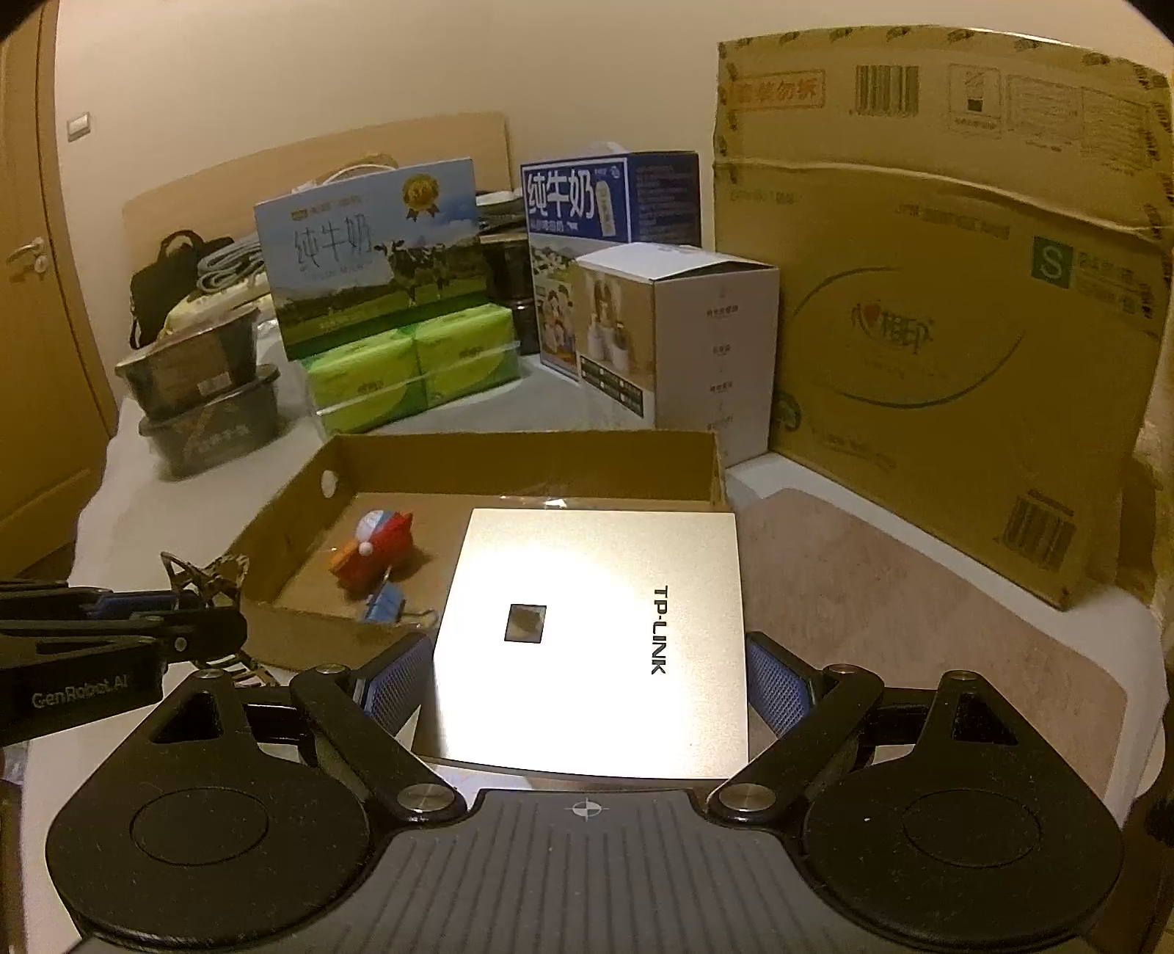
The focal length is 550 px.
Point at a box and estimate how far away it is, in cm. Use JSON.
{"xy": [674, 326], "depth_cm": 38.6}
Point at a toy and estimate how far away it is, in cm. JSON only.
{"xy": [381, 544], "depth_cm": 36.8}
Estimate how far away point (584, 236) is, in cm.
53.7
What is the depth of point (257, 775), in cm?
5.4
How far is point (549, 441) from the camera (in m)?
0.431
